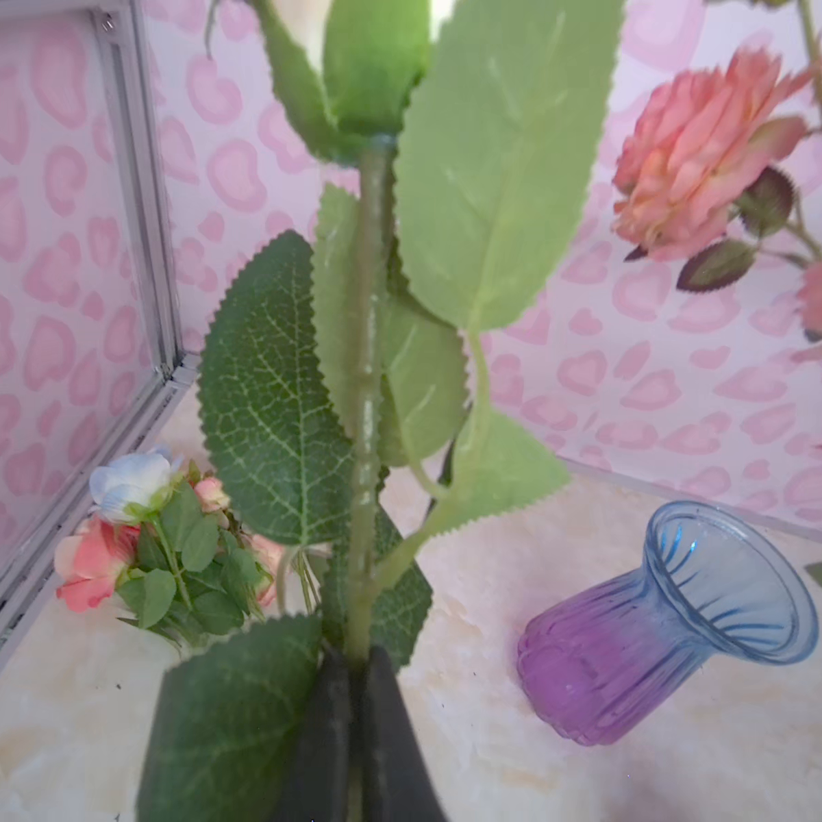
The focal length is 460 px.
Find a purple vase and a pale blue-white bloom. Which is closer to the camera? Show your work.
Purple vase: at (618, 643), depth ~ 34.3 cm
Pale blue-white bloom: at (125, 483), depth ~ 40.3 cm
Compare the depths: 34.3 < 40.3
Closer to the camera: purple vase
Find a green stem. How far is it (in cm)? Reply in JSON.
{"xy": [363, 529], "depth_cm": 8.4}
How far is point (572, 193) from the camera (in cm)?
6.5
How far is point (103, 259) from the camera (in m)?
0.51
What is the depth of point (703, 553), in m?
0.32
